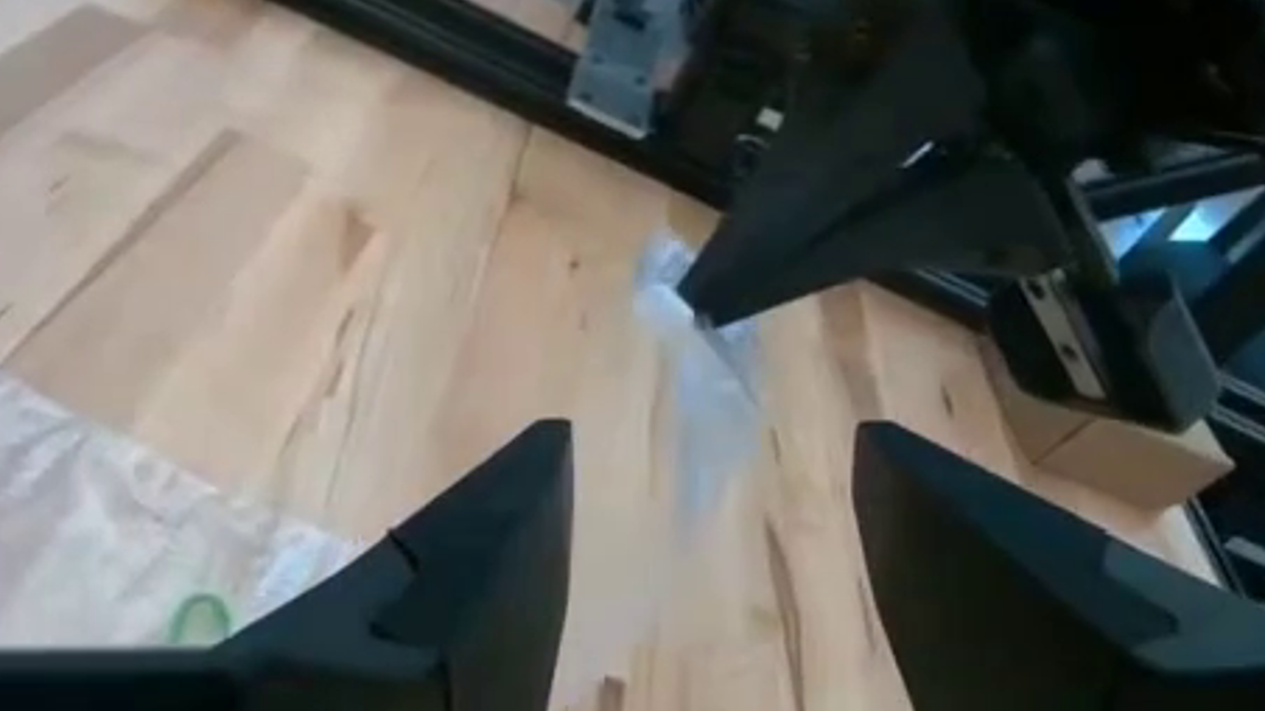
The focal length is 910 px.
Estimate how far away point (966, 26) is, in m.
0.190
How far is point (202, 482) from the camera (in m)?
0.283
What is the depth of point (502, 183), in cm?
47.4
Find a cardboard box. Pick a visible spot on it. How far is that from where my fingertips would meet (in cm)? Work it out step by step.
Where the fingertips would meet: pixel (718, 464), depth ≈ 11.0 cm
Cardboard box: pixel (1146, 466), depth ≈ 51.0 cm
Ahead = object depth - fingertip depth = 51.0 - 11.0 = 40.0 cm
Right of the fingertips ≈ 28.0 cm
Down from the fingertips ≈ 7.2 cm
Straight-line distance = sqrt(ahead^2 + right^2 + down^2) = sqrt(40.0^2 + 28.0^2 + 7.2^2) = 49.4 cm
